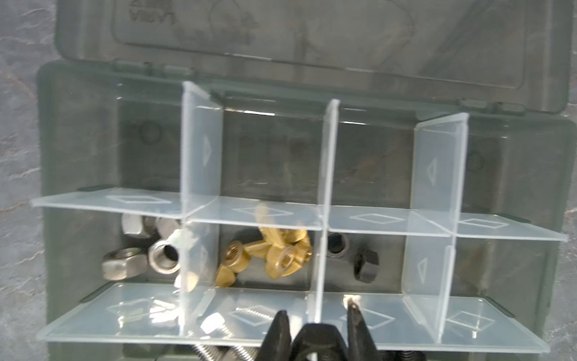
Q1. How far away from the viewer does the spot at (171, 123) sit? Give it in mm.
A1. approx. 183 millimeters

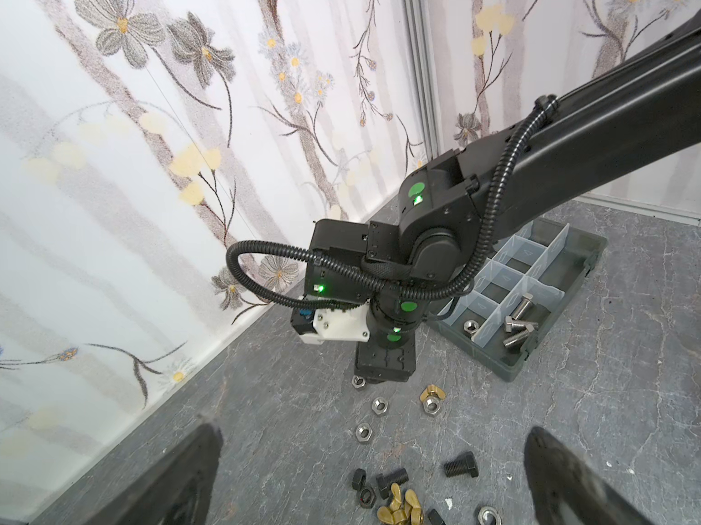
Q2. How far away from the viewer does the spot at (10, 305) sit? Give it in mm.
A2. approx. 466 millimeters

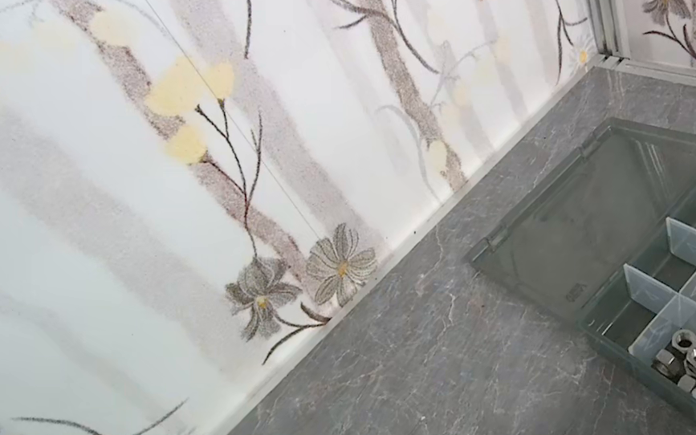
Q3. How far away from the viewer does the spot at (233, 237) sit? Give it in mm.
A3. approx. 661 millimeters

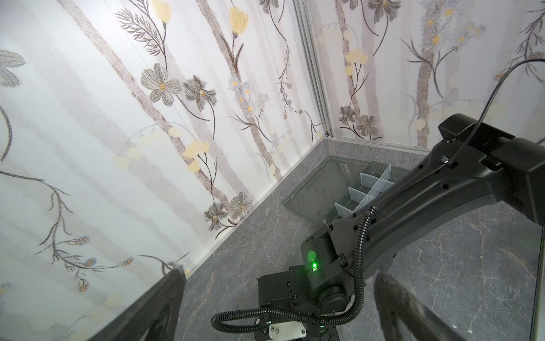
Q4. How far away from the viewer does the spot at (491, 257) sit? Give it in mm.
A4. approx. 400 millimeters

